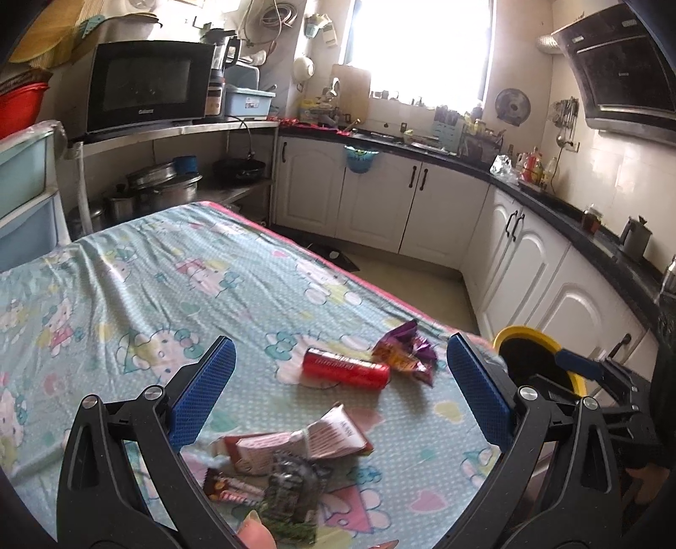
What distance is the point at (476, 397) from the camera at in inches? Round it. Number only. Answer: 3
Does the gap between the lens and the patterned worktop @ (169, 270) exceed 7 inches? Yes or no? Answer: yes
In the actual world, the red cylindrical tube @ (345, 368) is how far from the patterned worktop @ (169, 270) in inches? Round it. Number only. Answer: 12
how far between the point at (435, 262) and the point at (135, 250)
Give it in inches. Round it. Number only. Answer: 60
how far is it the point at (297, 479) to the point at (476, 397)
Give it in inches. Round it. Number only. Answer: 6
